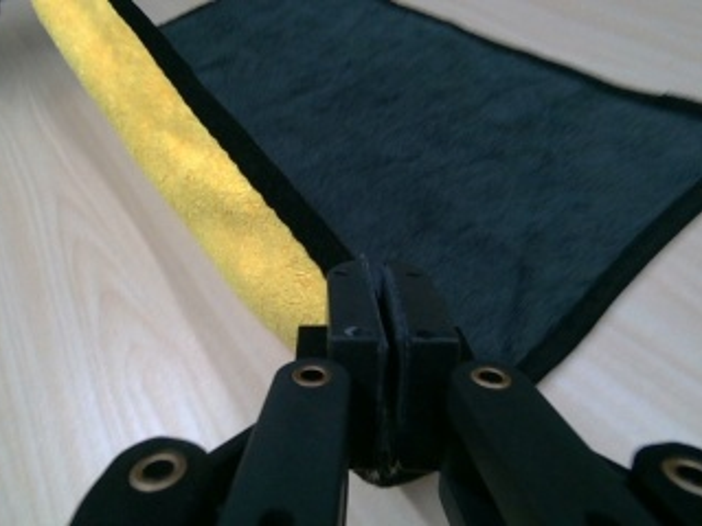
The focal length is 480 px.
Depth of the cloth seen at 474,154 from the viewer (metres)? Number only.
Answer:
0.25
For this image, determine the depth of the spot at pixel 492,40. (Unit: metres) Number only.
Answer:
0.31
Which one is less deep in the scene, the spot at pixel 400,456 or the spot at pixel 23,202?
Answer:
spot at pixel 400,456
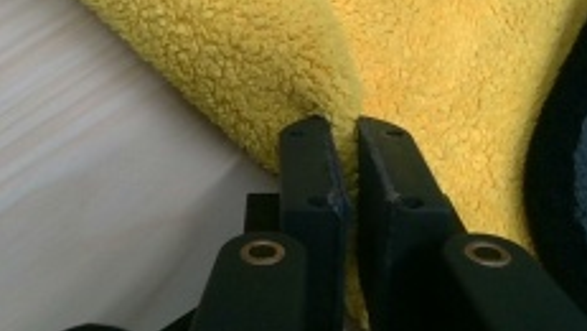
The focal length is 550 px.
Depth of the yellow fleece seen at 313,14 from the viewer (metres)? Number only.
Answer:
0.10
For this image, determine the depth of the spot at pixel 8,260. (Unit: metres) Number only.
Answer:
0.10
